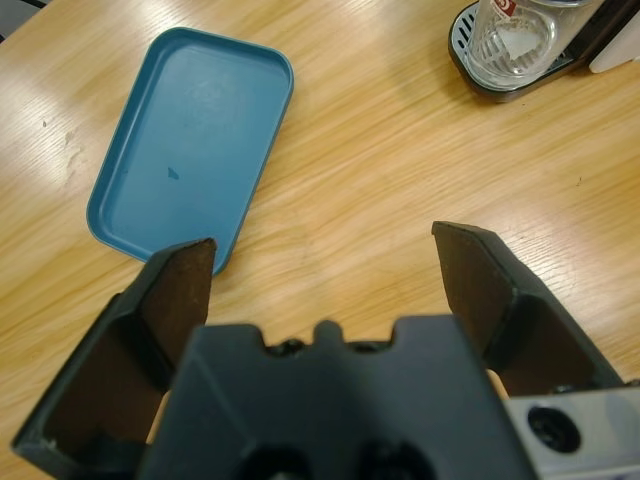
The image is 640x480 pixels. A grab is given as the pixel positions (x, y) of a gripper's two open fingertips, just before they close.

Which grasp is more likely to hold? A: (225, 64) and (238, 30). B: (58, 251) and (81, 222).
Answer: A

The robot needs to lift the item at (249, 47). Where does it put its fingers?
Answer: [[120, 89], [151, 122]]

